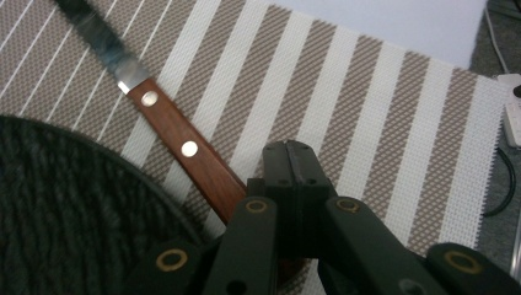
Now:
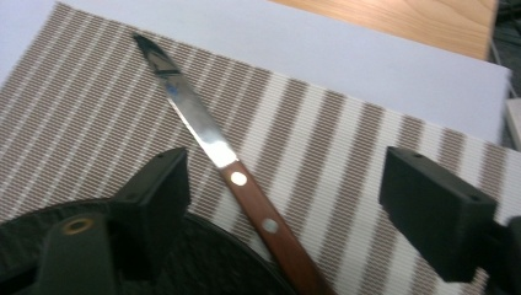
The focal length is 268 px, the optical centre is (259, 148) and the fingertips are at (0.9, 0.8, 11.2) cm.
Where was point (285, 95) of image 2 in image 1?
[220, 8]
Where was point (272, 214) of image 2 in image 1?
[192, 135]
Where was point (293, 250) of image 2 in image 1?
[215, 172]
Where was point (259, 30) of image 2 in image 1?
out of view
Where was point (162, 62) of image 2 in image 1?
out of view
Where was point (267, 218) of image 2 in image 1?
[185, 140]
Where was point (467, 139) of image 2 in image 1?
[433, 64]
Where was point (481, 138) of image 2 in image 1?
[449, 63]
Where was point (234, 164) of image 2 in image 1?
[144, 83]
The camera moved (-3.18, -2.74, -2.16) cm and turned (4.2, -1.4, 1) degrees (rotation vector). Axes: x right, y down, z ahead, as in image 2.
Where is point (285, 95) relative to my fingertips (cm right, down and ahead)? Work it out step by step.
Match in image 1: (220, 8)
Lens distortion: small
With the camera's turn undone = (220, 8) rotated by (-4.2, 1.4, -1) degrees = (226, 33)
Disparity in y = 33 - 95 = -62 px
Pixels from centre = 33 - 148 = -115 px
Depth = (focal length · move down - pixels from centre · move ahead) / disparity = (268 · (-2.74) - (-115) · (-2.16)) / (-62) = (-734.32 - 248.4) / (-62) = -982.72 / (-62) = 15.9 cm
Right of the camera = (x - centre x) · depth / focal length = (285 - 259) · 15.9 / 268 = 1.5 cm
Down from the camera = (y - centre y) · depth / focal length = (95 - 148) · 15.9 / 268 = -3.1 cm
From the fingertips = (right, down, depth) - fingertips = (1.5, -3.1, 15.9) - (0.9, 0.8, 11.2) = (0.6, -3.9, 4.7) cm
Between the fingers? no
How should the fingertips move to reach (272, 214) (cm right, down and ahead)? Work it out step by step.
Match in image 1: (192, 135)
Lens distortion: small
With the camera's turn undone = (192, 135) rotated by (-4.2, 1.4, -1) degrees = (199, 156)
Disparity in x = 199 - 272 = -73 px
Pixels from centre = 199 - 259 = -60 px
Depth = (focal length · move right - pixels from centre · move ahead) / disparity = (268 · (-3.18) - (-60) · (-2.16)) / (-73) = (-852.24 - 129.6) / (-73) = -981.84 / (-73) = 13.4 cm
Right of the camera = (x - centre x) · depth / focal length = (272 - 259) · 13.4 / 268 = 0.7 cm
Down from the camera = (y - centre y) · depth / focal length = (214 - 148) · 13.4 / 268 = 3.3 cm
From the fingertips = (right, down, depth) - fingertips = (0.7, 3.3, 13.4) - (0.9, 0.8, 11.2) = (-0.2, 2.5, 2.2) cm
Between the fingers? no
